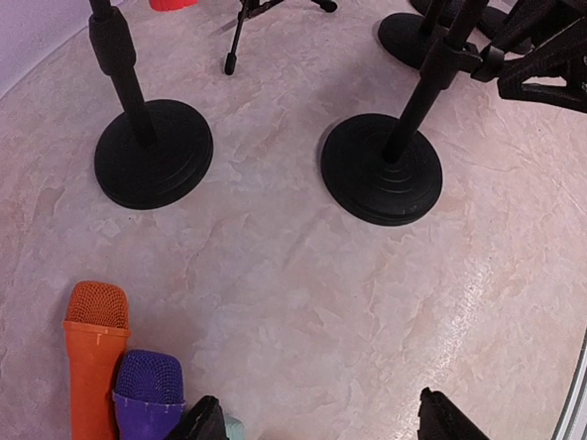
Which half of the photo could be discarded by mistake without losing the sparkly microphone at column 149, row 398, left or right? Right
Is the sparkly microphone lost if only the left half of the frame is kept? No
If this photo were flipped horizontally, which side would the black round-foot stand at column 140, row 177 be on, right or left? Right
